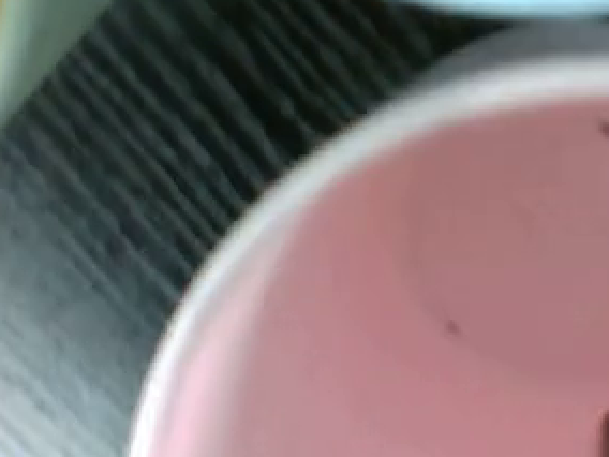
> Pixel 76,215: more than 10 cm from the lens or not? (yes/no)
Yes.
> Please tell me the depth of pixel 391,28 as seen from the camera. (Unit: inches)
Around 7.0 in.
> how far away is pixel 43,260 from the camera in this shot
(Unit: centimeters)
Close to 19.9 cm.
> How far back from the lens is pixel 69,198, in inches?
Estimated at 7.7 in.
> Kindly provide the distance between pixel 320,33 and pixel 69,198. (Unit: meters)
Close to 0.045 m.
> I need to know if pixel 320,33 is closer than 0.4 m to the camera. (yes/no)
Yes.
